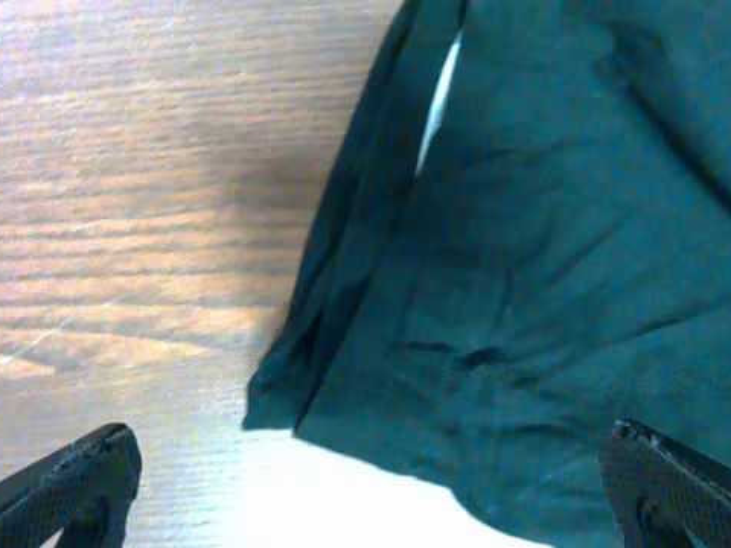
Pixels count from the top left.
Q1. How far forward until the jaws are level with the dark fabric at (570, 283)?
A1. 14.2 cm

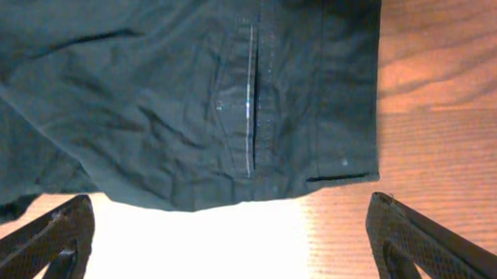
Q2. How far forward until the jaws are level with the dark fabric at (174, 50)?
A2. 17.1 cm

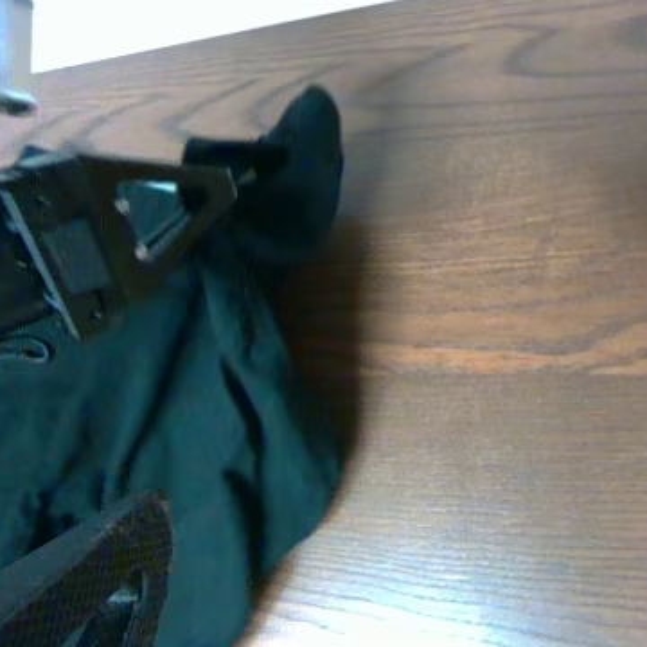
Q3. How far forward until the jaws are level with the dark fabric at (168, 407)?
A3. 28.5 cm

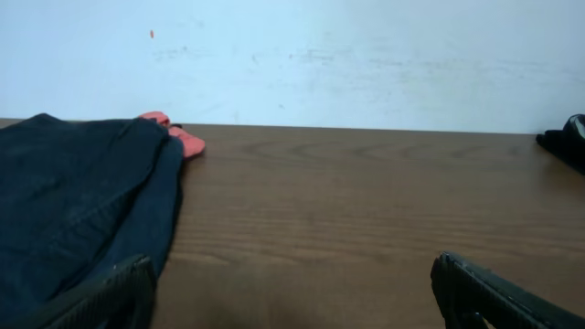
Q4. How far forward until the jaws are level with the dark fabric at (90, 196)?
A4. 20.0 cm

